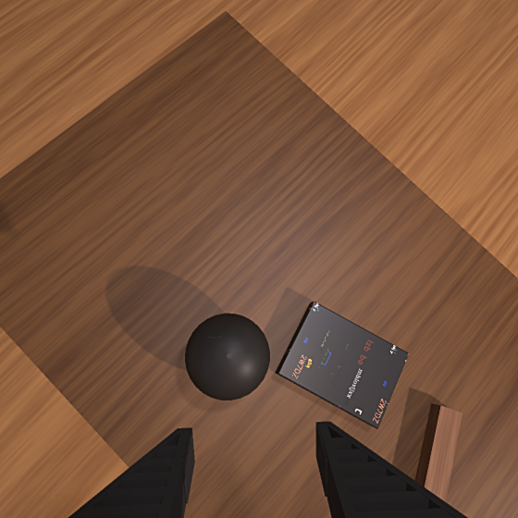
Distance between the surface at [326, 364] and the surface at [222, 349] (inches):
3 inches
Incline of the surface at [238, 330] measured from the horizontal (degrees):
36°
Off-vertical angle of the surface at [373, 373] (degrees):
90°
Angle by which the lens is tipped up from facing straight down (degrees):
15°
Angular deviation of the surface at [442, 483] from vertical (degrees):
90°
